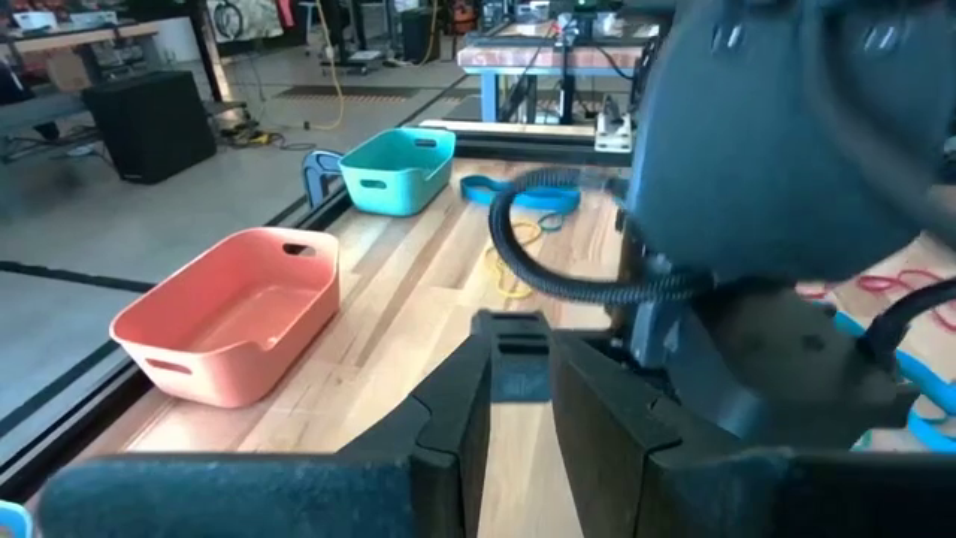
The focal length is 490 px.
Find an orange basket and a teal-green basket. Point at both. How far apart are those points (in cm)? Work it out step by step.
Orange basket: pixel (214, 334), depth ≈ 38.2 cm
Teal-green basket: pixel (416, 156), depth ≈ 65.8 cm
Gap in the image plane ≈ 24.1 cm
Depth gap = 65.8 - 38.2 = 27.6 cm
Total distance = √(gap in the image plane² + depth gap²) = √(24.1² + 27.6²) = 36.6 cm
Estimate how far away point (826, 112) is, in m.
0.101
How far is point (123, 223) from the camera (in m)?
2.538
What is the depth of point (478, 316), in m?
0.222
